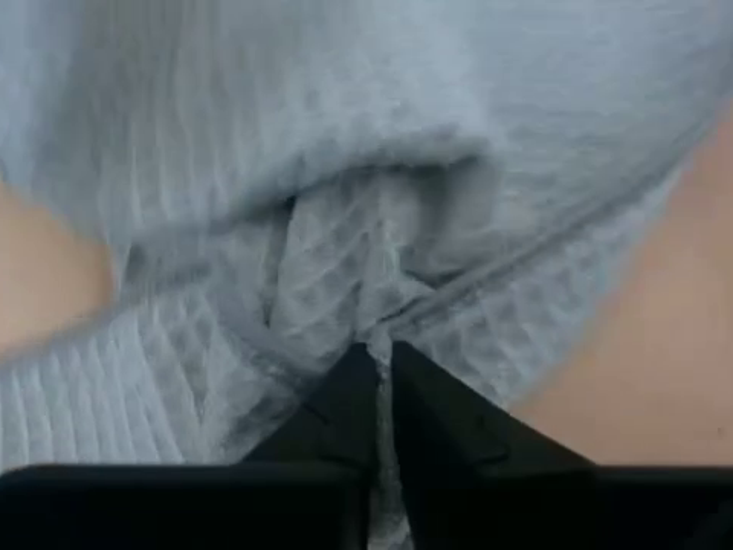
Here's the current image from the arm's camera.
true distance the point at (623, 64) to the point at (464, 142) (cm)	4.9
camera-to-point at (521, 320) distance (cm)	11.7
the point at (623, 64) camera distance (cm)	13.2
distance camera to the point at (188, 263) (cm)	12.8
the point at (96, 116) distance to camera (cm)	13.8
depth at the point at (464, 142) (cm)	12.1
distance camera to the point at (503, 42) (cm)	13.4
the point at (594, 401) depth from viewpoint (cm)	11.7
